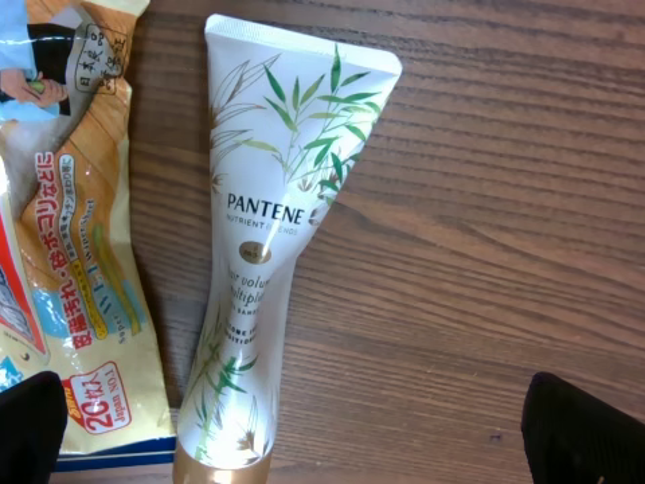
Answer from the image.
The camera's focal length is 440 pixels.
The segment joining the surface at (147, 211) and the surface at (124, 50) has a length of 73 mm.
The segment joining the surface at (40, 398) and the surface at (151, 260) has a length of 129 mm.
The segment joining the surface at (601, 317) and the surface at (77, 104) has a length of 286 mm.
